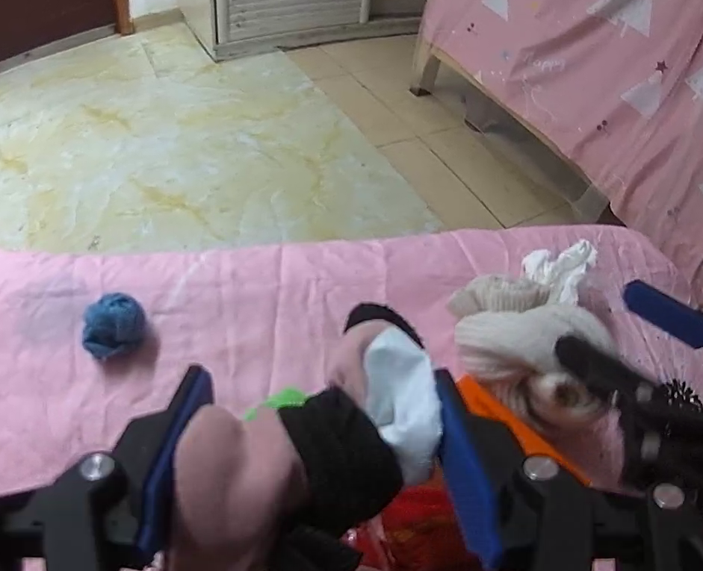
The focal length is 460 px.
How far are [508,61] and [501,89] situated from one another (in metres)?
0.105

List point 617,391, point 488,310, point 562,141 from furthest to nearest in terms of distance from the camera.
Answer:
point 562,141
point 488,310
point 617,391

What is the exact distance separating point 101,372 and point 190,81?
1799 millimetres

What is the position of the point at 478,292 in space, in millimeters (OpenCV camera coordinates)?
(67, 4, 237)

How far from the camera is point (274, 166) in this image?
144.0 cm

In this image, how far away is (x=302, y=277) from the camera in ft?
0.887

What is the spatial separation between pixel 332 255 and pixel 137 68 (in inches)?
77.28

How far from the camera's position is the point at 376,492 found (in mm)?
99

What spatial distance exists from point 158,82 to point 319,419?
196.1 centimetres

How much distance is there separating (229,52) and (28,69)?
1.084 m

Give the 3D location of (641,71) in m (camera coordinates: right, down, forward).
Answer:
(0.829, -0.587, 1.005)

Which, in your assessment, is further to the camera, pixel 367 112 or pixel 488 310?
pixel 367 112

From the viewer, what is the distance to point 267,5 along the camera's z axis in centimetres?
170.6

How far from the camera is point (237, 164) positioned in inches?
56.06

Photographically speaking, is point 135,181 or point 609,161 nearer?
point 609,161

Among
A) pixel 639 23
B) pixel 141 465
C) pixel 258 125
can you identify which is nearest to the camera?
pixel 141 465

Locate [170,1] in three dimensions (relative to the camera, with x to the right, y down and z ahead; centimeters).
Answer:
(-93.0, -149.8, 195.8)

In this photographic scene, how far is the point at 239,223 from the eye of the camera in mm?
1284

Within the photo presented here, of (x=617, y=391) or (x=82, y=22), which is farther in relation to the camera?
(x=82, y=22)

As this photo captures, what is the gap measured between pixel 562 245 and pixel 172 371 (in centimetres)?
27.8

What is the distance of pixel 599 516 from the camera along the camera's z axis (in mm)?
67

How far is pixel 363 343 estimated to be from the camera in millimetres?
124

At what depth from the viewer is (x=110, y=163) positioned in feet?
4.480
